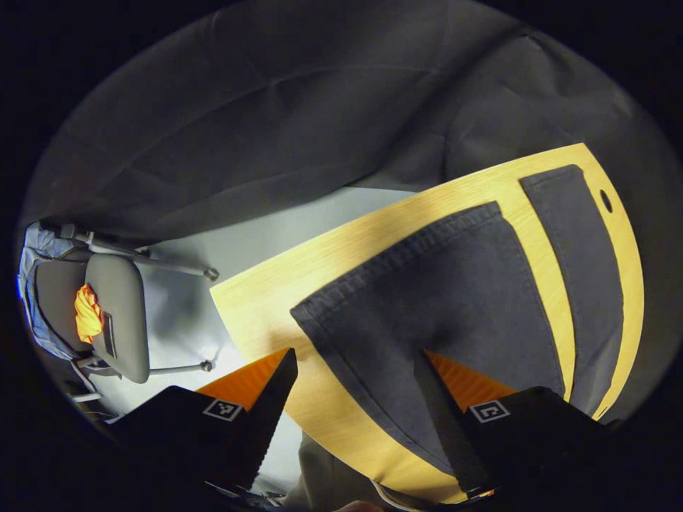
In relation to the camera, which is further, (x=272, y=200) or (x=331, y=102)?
(x=272, y=200)

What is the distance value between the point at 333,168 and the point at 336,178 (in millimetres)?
69

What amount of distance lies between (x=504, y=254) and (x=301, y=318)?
195 millimetres

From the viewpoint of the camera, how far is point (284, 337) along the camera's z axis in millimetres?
178

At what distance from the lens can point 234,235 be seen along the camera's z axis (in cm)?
104.5

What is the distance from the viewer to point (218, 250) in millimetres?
1051

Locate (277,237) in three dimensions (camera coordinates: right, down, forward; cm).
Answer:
(-29.6, -9.5, 101.1)

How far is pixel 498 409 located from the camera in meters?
0.055

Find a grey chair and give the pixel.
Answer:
(115,313)

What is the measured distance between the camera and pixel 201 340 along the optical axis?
982mm

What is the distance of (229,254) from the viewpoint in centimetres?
104.1

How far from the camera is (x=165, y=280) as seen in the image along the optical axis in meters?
1.031

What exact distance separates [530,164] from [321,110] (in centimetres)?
47.2

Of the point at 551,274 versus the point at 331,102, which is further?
the point at 331,102

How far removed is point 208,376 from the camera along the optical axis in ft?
3.124

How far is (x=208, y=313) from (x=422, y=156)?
1.271 m

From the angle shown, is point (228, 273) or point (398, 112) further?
point (228, 273)

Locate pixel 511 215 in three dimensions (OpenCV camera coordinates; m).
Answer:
(0.179, -0.051, 0.189)
